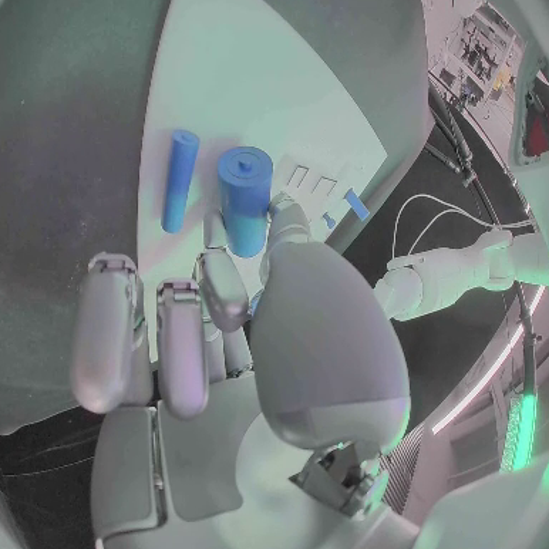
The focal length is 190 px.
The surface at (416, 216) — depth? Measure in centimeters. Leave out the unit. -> 59.4
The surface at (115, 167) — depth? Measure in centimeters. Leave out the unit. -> 7.2
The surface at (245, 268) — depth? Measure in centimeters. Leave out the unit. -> 26.0
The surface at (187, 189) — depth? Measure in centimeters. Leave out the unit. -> 9.4
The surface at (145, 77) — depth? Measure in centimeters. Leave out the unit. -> 5.5
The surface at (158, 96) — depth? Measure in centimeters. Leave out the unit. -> 6.3
